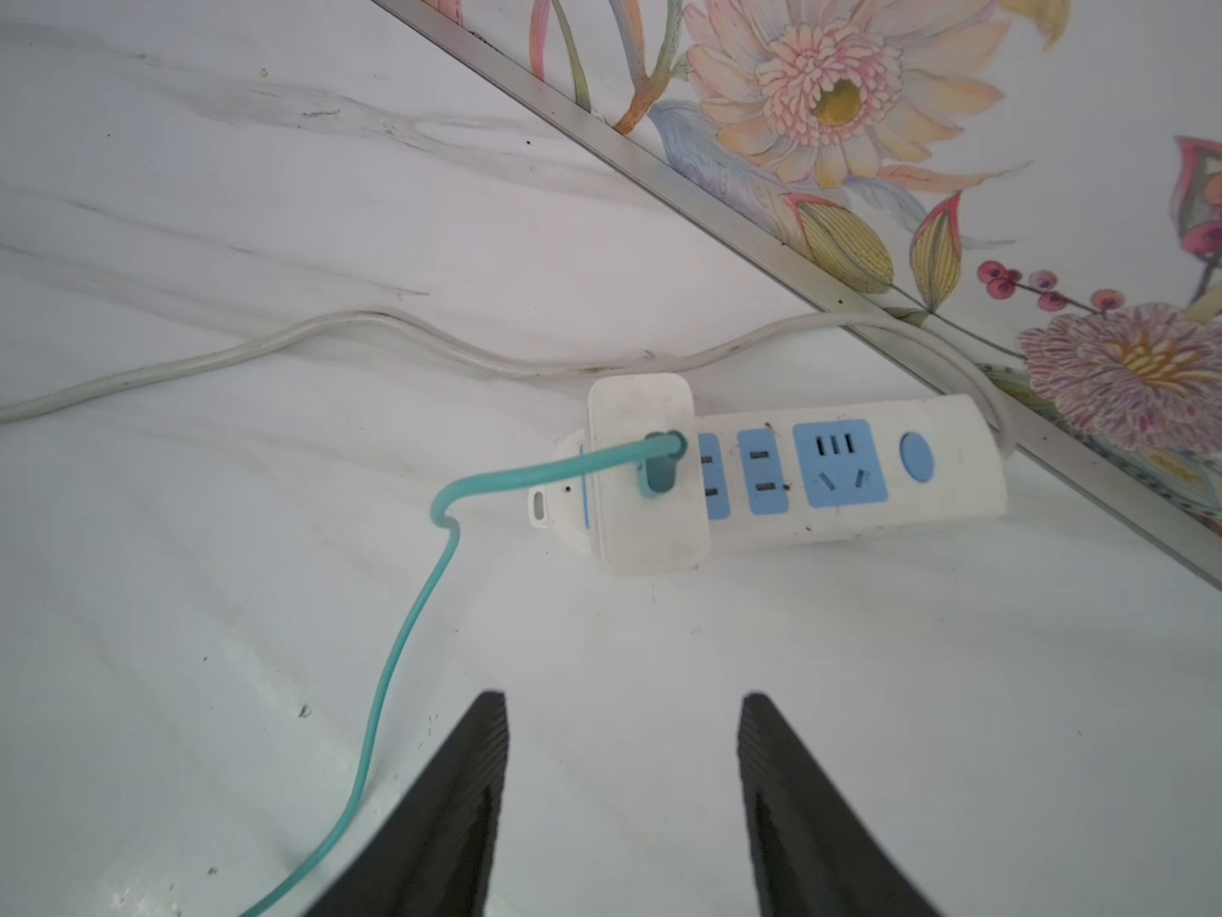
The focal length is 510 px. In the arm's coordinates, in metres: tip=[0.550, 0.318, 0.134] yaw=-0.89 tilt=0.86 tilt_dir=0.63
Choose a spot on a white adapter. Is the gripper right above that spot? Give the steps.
White adapter: pixel (648, 515)
Spot straight below the gripper: (606, 699)
Gap right in the picture ≈ 0.007 m
Gap up in the picture ≈ 0.045 m
Picture right, in the arm's axes = (cos(yaw), sin(yaw)) = (cos(-0.89), sin(-0.89)) = (0.629, -0.777)
Picture up, in the arm's axes = (-sin(yaw), cos(yaw)) = (0.777, 0.629)
Move = gap right × picture right + gap up × picture up = 0.007 × (0.629, -0.777) + 0.045 × (0.777, 0.629) = (0.039, 0.023) m
New position = tip + move = (0.550, 0.318) + (0.039, 0.023) = (0.589, 0.341) m
Length of the move = √(0.039² + 0.023²) = 0.045 m
Lined up (within 0.02 m)? 0.045 ≥ 0.02, so no
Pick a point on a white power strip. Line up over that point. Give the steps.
White power strip: pixel (858, 469)
Spot straight below the gripper: (606, 699)
Gap right in the picture ≈ 0.097 m
Gap up in the picture ≈ 0.081 m
Picture right, in the arm's axes = (cos(yaw), sin(yaw)) = (cos(-0.89), sin(-0.89)) = (0.629, -0.777)
Picture up, in the arm's axes = (-sin(yaw), cos(yaw)) = (0.777, 0.629)
Move = gap right × picture right + gap up × picture up = 0.097 × (0.629, -0.777) + 0.081 × (0.777, 0.629) = (0.124, -0.024) m
New position = tip + move = (0.550, 0.318) + (0.124, -0.024) = (0.674, 0.294) m
Length of the move = √(0.124² + (-0.024)²) = 0.126 m
Lined up before the move (within 0.02 m)? 0.126 ≥ 0.02, so no
